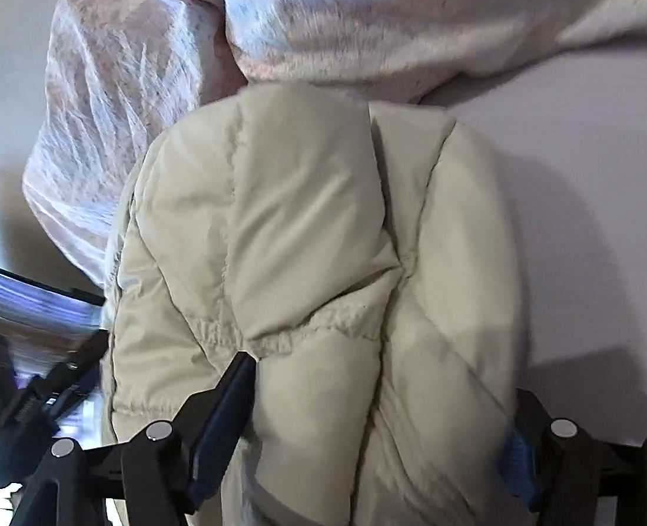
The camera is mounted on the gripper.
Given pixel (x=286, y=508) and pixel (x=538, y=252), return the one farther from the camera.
pixel (x=538, y=252)
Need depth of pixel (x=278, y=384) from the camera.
0.099 m
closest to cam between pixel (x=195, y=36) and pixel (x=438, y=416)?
pixel (x=438, y=416)
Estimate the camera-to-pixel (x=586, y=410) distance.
0.105 m
